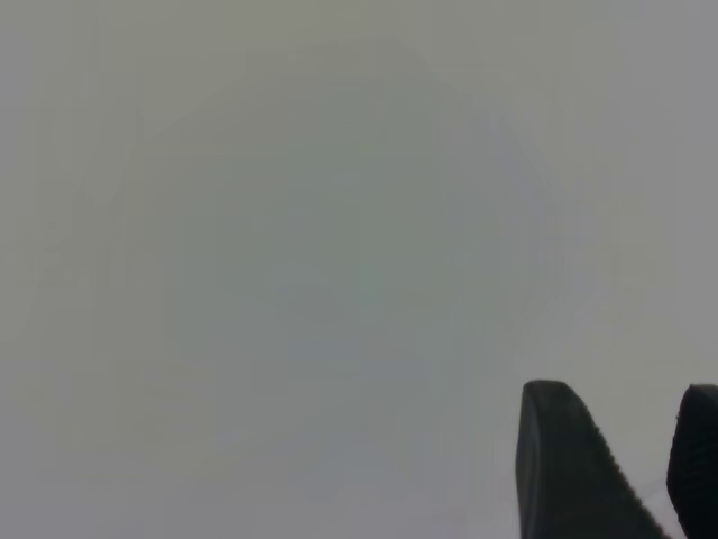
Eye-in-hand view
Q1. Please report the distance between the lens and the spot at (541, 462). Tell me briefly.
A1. The spot at (541, 462) lies at roughly 9.6 centimetres from the camera.

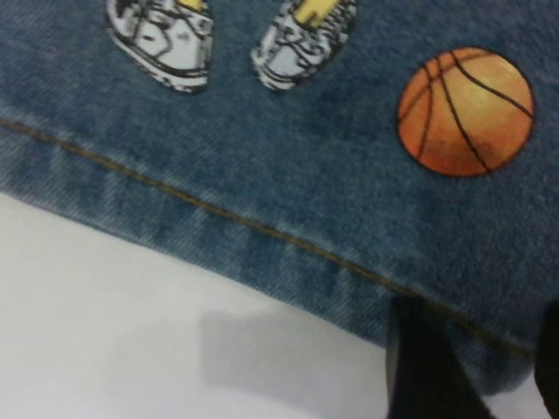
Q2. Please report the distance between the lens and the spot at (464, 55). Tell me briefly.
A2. The spot at (464, 55) lies at roughly 11.6 centimetres from the camera.

